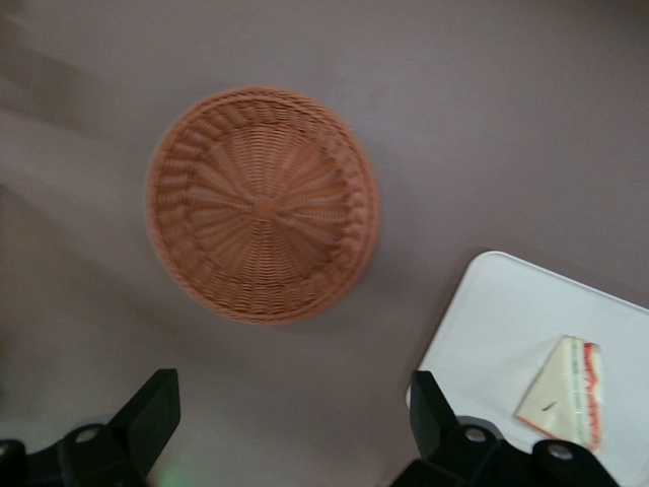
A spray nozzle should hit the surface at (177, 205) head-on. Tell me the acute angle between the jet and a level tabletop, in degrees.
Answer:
~44 degrees
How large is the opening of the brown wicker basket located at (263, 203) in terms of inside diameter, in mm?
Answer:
~276 millimeters
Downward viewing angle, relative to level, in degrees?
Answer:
~78 degrees
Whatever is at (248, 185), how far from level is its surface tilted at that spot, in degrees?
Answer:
~4 degrees
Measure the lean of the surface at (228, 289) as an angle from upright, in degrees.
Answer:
~38 degrees
